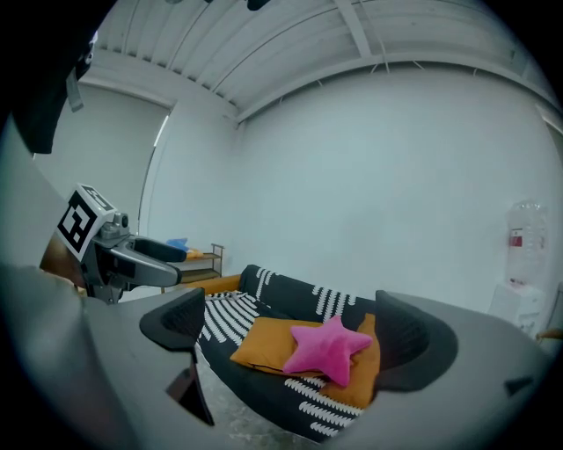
Which one's further back, the spot at pixel <175, 191> or the spot at pixel <318, 221>?
[a] the spot at pixel <318, 221>
[b] the spot at pixel <175, 191>
b
Measure how far the spot at pixel <175, 191> and the spot at pixel <318, 221> are from each other.
[a] 170.5 cm
[b] 345.9 cm
a
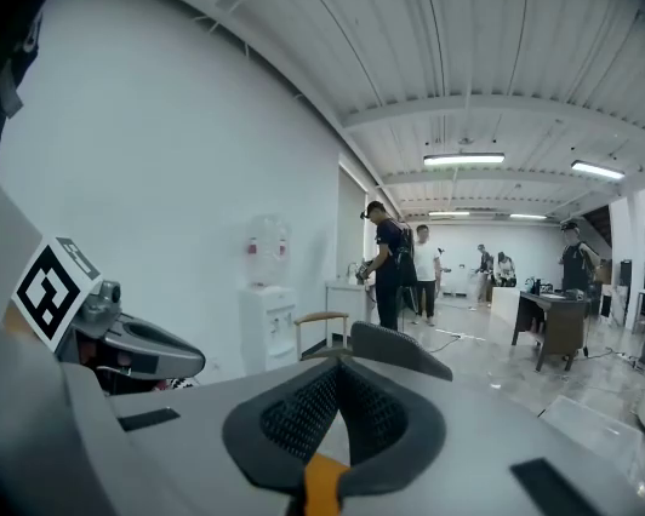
Which one's further back, the spot at pixel <349, 165> or the spot at pixel <313, 98>?
[a] the spot at pixel <313, 98>
[b] the spot at pixel <349, 165>
b
Measure how far the spot at pixel <506, 238> and the spot at pixel <349, 165> are from each other.
[a] 1941.4 cm
[b] 3759.5 cm
[c] 517.7 cm
[d] 1002.6 cm
c
